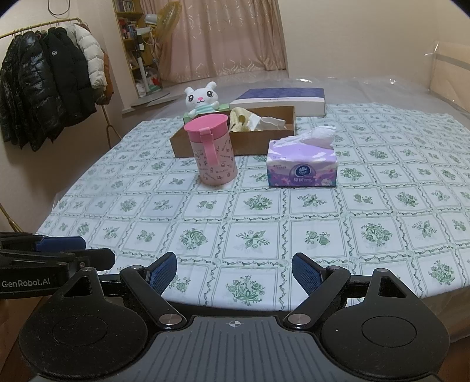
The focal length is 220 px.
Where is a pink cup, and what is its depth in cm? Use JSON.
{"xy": [208, 132], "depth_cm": 40.0}
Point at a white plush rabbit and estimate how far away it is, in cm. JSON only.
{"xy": [201, 101], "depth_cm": 74.8}
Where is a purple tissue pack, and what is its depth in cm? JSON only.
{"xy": [297, 164], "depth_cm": 39.1}
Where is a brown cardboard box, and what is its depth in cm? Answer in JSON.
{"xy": [245, 142], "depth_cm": 53.5}
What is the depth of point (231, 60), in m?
1.973
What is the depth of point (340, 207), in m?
0.352
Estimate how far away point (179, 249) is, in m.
0.354
